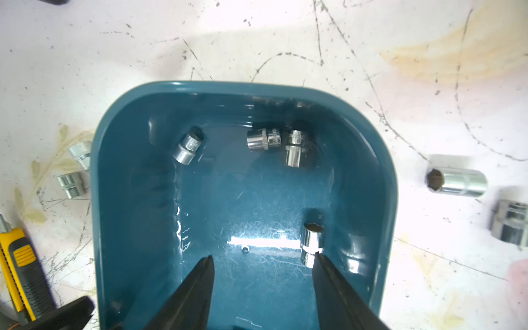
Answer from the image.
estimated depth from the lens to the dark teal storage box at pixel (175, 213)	6.8 inches
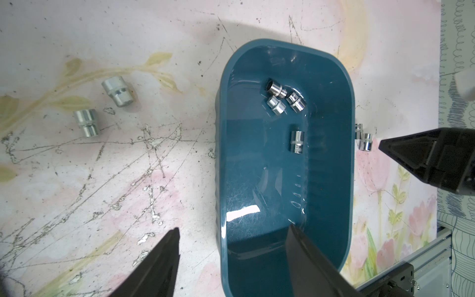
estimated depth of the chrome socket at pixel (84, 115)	5.8 inches
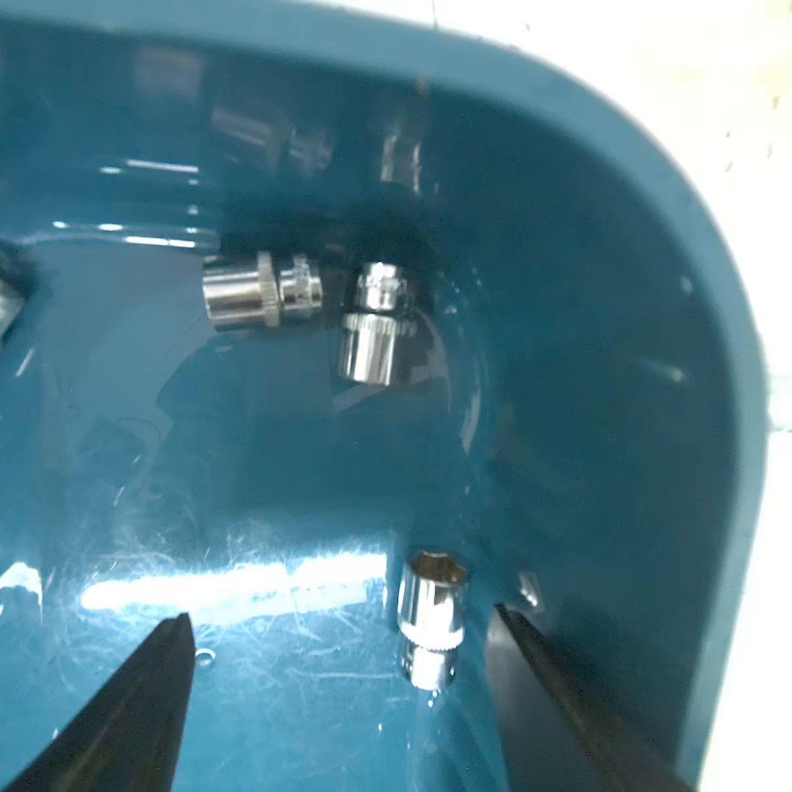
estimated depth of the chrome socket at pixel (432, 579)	4.5 inches
